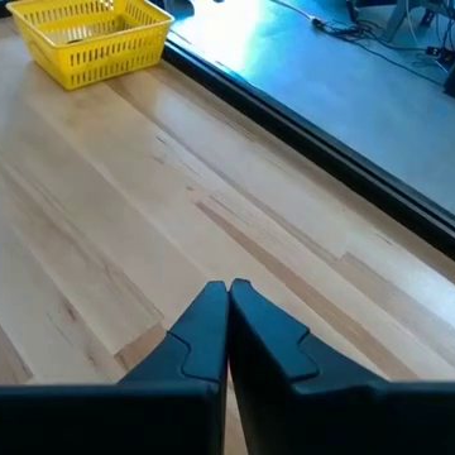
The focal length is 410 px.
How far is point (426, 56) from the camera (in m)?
2.740
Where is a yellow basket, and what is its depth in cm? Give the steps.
Location: (81, 58)
Edge pixels: (27, 44), (163, 44)
Apparent span = 163 - 27 = 136 px
Physical span ~ 15.2 cm
Distance = focal length * physical span / apparent span = 410 * 15.2 / 136 = 45.8 cm
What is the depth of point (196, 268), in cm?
31.5
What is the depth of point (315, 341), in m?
0.071
